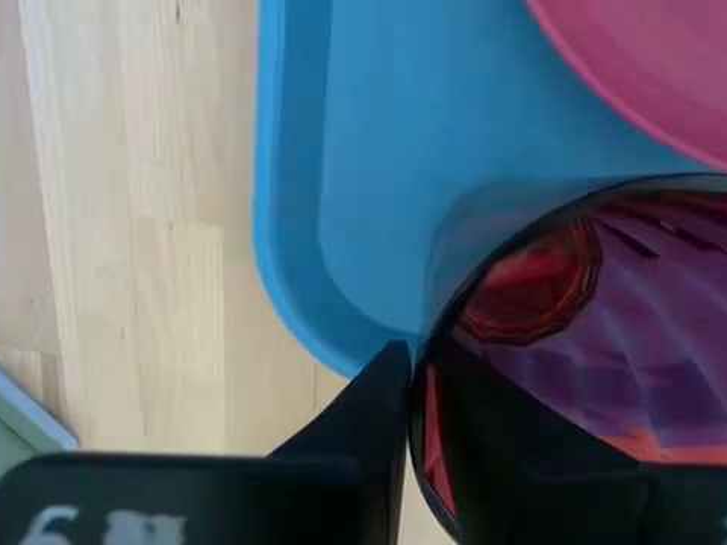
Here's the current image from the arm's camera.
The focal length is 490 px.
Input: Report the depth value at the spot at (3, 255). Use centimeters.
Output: 25.0 centimeters.
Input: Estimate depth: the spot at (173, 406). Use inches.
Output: 10.0 inches.
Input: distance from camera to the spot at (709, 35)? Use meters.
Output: 0.153 meters.
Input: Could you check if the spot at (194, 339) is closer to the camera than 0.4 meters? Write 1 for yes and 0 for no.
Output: 1
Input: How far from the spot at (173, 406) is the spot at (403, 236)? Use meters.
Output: 0.151 meters.
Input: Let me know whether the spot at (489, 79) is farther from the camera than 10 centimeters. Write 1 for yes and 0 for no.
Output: 1
